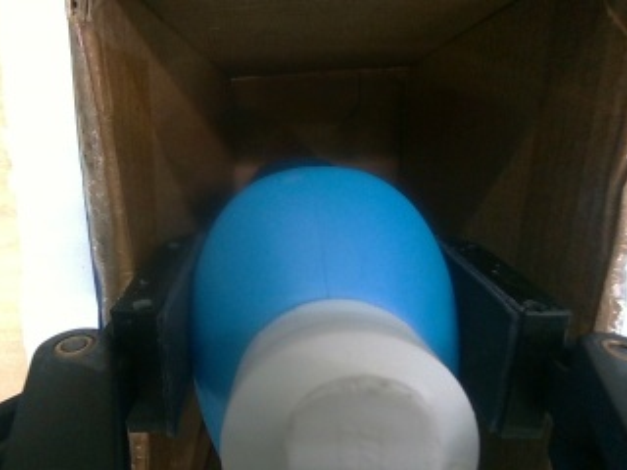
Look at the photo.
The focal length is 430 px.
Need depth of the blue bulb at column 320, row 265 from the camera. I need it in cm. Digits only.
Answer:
7.6
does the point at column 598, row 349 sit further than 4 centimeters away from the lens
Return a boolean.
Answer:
True
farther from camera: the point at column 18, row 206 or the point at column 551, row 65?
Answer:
point at column 18, row 206
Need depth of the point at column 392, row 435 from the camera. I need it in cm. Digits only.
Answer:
5.0
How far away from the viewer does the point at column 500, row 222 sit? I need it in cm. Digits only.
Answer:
10.7
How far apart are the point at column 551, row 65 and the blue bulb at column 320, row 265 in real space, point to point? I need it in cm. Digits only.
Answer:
7.6
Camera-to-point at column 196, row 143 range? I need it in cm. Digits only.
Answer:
13.3
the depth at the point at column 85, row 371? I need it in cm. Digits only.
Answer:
5.9
